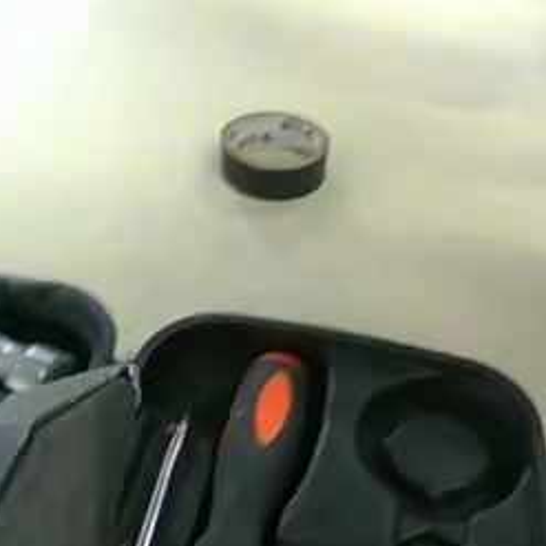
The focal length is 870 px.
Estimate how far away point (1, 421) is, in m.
0.076
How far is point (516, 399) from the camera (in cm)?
28.9
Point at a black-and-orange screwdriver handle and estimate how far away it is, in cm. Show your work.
Pixel: (261, 443)
Endpoints: (218, 460), (291, 480)
Size in pixels = √((291 − 218)² + (480 − 460)²) = 76 px
Physical size ≈ 2.3 cm
Distance = focal length × physical size / size in pixels = 870 × 2.3 / 76 = 26.3 cm
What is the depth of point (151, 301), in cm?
32.8
